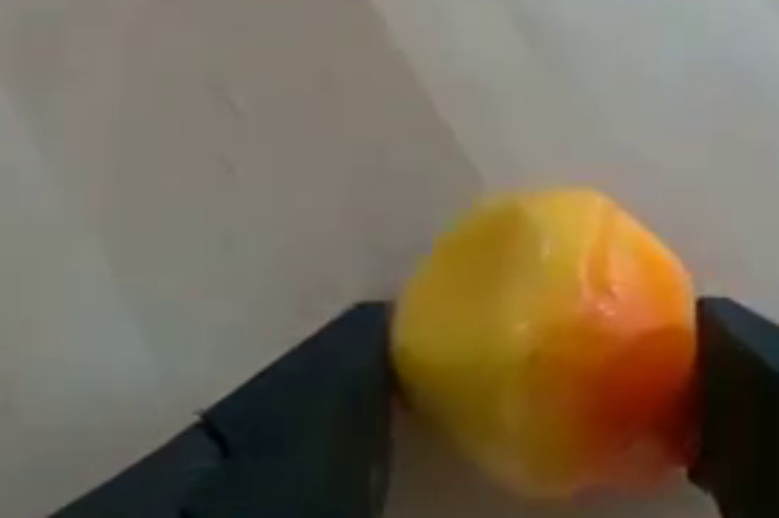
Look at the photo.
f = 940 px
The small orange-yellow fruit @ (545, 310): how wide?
2.9cm
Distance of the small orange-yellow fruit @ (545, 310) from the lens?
8.5cm
